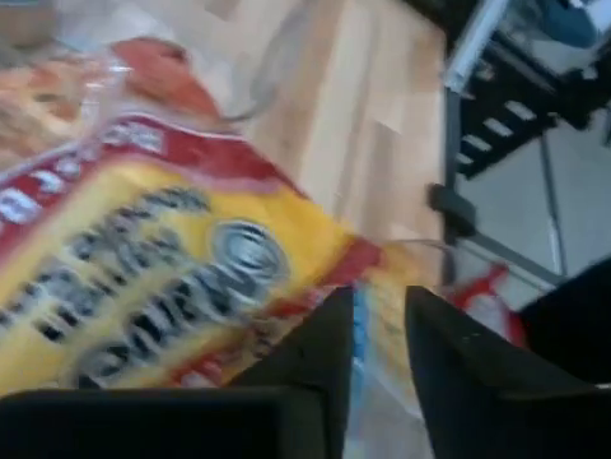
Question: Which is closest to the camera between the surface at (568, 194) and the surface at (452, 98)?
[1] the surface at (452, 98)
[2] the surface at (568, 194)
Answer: 1

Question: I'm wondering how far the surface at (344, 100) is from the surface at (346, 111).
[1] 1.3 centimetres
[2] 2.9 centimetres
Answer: 1

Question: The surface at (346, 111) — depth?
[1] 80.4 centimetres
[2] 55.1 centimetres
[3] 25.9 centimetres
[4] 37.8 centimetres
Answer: 4

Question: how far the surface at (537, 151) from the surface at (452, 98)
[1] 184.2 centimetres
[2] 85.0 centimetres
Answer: 1

